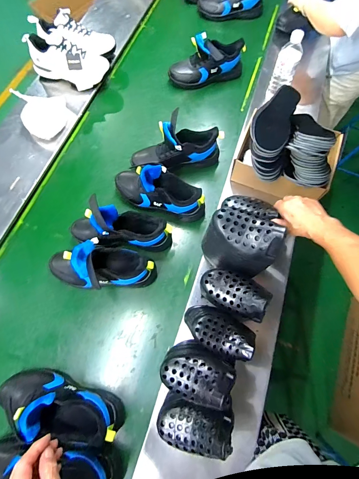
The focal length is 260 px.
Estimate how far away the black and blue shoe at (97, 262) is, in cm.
67.8
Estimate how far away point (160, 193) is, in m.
0.705
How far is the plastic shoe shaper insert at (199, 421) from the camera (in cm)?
46.4
